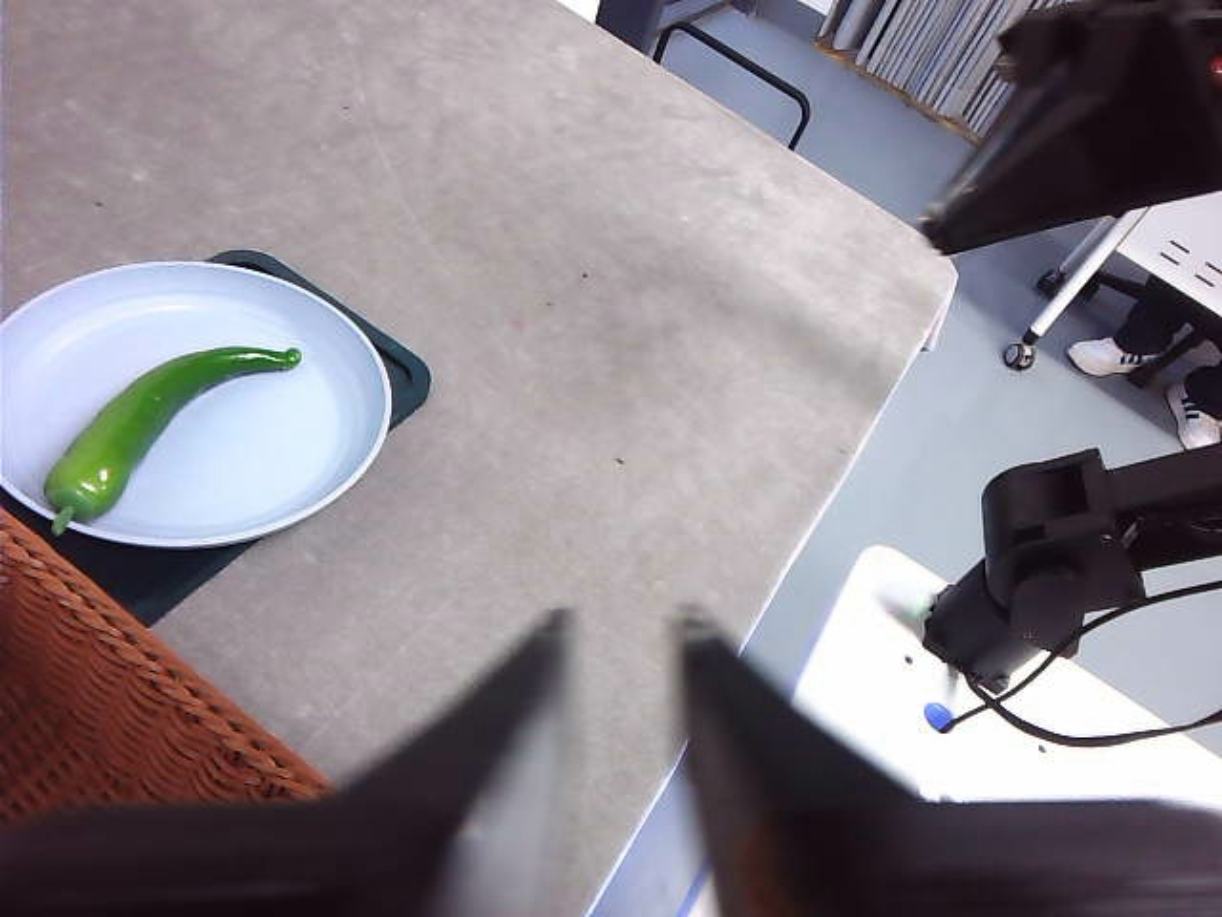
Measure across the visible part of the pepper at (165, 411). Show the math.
Real span ≈ 13.8 cm
Edges: (49, 501), (247, 348)
Apparent span = √((247 − 49)² + (501 − 348)²) = 250 px
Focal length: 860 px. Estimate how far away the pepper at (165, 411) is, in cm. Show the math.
Depth = focal length × real span / apparent span = 860 × 13.8 / 250 = 47.5 cm
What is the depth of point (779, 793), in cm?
7.9
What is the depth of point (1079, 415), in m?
2.28
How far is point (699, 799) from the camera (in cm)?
10.3
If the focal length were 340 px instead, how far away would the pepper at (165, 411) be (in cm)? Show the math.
Depth = focal length × real span / apparent span = 340 × 13.8 / 250 = 18.8 cm
